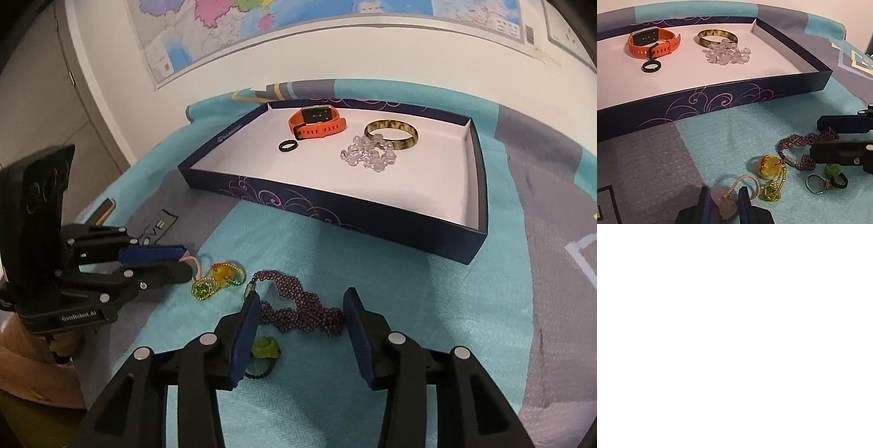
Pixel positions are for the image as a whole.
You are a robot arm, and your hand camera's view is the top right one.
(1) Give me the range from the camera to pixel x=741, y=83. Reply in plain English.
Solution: Pixel x=741, y=83 sits about 0.173m away.
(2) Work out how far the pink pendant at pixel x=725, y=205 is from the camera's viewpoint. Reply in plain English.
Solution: Roughly 0.119m from the viewpoint.
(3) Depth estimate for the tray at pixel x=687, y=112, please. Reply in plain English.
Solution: The depth is 0.166m.
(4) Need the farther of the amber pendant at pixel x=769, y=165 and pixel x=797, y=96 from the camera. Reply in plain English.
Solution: That would be pixel x=797, y=96.
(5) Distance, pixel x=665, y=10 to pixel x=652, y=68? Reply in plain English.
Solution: Estimated: 0.167m.
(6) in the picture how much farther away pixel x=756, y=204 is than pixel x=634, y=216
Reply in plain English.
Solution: Around 0.023m, I think.
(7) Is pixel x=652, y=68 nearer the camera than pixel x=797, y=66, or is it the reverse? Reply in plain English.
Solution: Pixel x=652, y=68.
